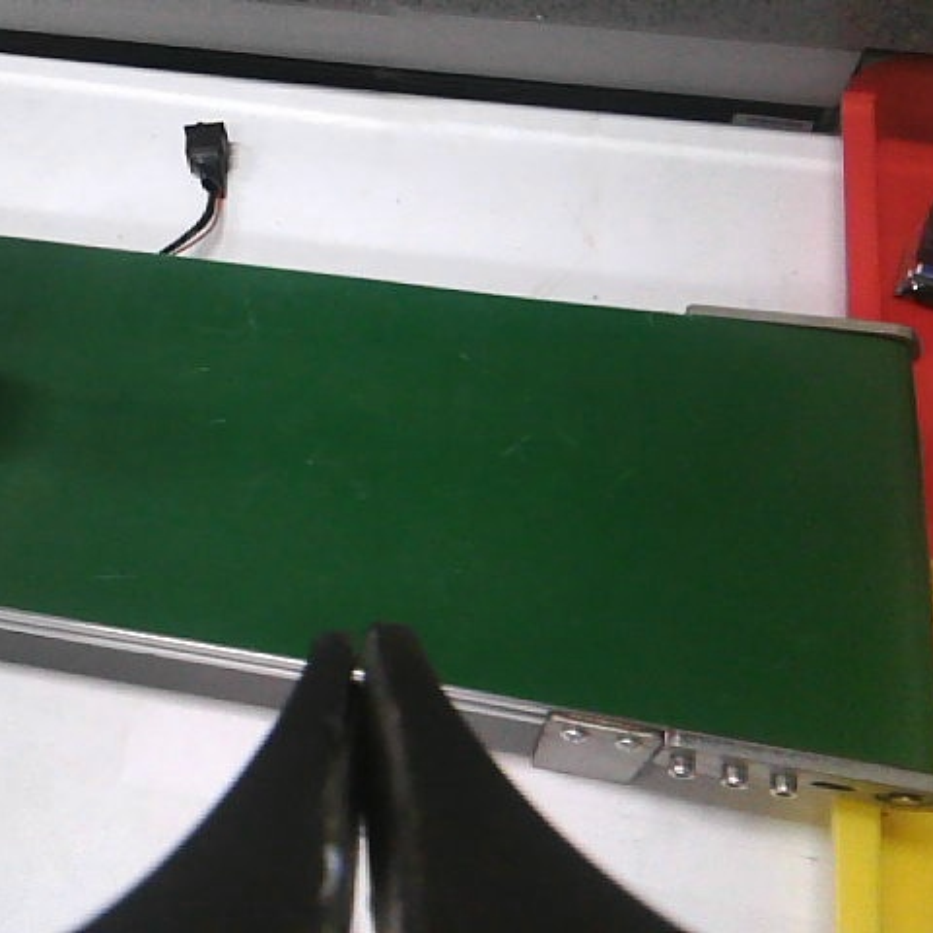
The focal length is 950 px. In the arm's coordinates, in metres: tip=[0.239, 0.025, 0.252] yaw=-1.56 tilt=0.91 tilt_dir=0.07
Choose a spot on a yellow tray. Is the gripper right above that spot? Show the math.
Yellow tray: pixel (912, 869)
Where the gripper would land: (435, 891)
Gap right in the picture: about 0.154 m
Gap up in the picture: about 0.011 m
Picture right, in the arm's axes = (cos(yaw), sin(yaw)) = (cos(-1.56), sin(-1.56)) = (0.011, -1.000)
Picture up, in the arm's axes = (-sin(yaw), cos(yaw)) = (1.000, 0.011)
Move = gap right * picture right + gap up * picture up = 0.154 * (0.011, -1.000) + 0.011 * (1.000, 0.011) = (0.013, -0.154) m
New position = tip + move = (0.239, 0.025) + (0.013, -0.154) = (0.252, -0.129) m
Length of the move = sqrt(0.013^2 + (-0.154)^2) = 0.155 m
Lined up (within 0.02 m)? 0.155 >= 0.02, so no
